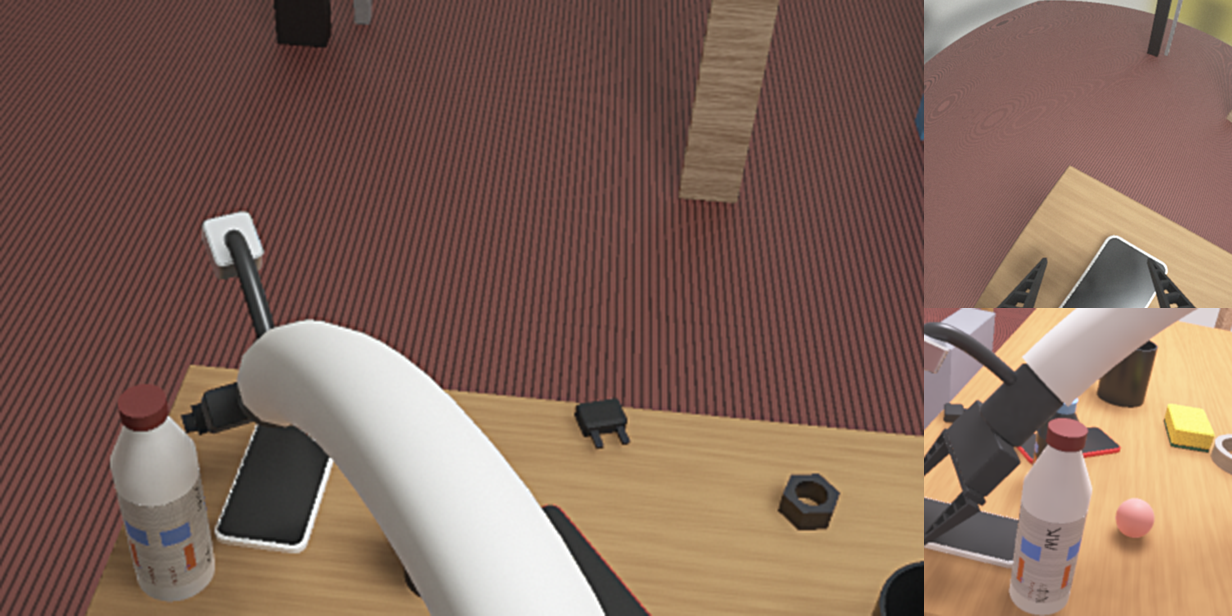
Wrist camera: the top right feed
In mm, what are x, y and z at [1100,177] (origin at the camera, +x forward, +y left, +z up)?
(1114, -131, -141)

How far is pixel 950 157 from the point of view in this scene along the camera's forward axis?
1.30 meters

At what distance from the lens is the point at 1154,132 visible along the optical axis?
4.212 feet

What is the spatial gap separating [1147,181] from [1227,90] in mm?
1633

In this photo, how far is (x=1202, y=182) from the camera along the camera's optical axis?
1.05m

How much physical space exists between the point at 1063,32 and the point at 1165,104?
6.175 ft

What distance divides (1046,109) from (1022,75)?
65.1 centimetres

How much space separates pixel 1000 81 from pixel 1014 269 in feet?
6.50

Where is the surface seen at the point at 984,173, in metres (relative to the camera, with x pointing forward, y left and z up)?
(1.188, 0.636, -0.114)

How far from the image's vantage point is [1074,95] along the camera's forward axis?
5.044 feet

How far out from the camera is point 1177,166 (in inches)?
44.31

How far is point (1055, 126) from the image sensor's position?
1.36 metres

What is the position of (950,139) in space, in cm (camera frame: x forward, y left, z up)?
(140.3, 109.8, 16.3)

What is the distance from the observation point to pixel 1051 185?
1110 millimetres

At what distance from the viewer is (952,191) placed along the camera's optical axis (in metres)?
1.13

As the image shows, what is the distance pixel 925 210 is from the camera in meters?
1.07

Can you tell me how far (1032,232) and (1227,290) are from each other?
225 millimetres
